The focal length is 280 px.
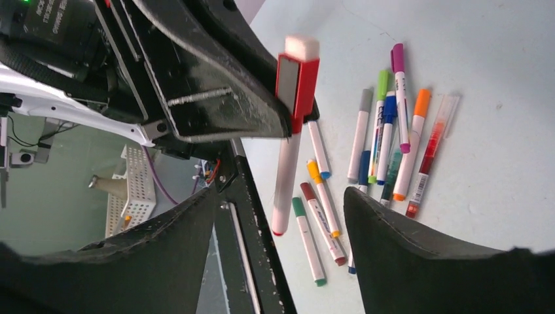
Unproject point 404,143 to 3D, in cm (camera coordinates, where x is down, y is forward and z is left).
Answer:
(-1.4, 28.8, -12.7)

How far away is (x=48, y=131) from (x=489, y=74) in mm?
999

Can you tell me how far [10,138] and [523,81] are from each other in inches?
43.26

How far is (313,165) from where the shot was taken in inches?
15.48

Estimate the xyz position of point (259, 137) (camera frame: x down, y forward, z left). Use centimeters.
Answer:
(-1.0, 13.2, 1.0)

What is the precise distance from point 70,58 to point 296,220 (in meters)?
0.32

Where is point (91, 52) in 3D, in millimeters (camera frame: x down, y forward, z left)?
(-75, 198, 134)

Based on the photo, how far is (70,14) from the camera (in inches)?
7.33

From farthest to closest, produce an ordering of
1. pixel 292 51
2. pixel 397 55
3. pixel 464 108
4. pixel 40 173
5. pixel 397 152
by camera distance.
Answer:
pixel 40 173, pixel 397 55, pixel 397 152, pixel 464 108, pixel 292 51

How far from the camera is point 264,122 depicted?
0.12 metres

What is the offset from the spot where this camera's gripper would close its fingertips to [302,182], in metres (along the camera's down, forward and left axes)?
(0.019, 0.266, -0.034)

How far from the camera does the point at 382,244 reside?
86 millimetres

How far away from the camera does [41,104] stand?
1.317 ft

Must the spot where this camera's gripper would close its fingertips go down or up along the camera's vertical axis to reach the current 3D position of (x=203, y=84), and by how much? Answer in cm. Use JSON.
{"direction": "up", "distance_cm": 5.6}

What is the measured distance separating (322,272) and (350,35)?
1.093 ft

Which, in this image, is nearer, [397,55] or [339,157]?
[397,55]

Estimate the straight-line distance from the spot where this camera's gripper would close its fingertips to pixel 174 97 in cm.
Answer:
7.7

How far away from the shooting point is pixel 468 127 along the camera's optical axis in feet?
0.88

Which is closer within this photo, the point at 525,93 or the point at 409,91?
the point at 525,93

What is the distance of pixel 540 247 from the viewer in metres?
0.21

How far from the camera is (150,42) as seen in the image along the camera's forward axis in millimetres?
147

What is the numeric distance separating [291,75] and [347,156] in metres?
0.27

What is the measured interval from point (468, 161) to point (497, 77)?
82 millimetres

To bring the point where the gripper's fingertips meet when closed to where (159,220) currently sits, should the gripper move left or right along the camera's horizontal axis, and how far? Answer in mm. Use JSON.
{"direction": "left", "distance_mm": 41}

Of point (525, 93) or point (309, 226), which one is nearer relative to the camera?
point (525, 93)

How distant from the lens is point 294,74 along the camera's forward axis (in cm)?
10.8

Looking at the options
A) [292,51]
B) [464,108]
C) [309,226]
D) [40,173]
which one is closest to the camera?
[292,51]
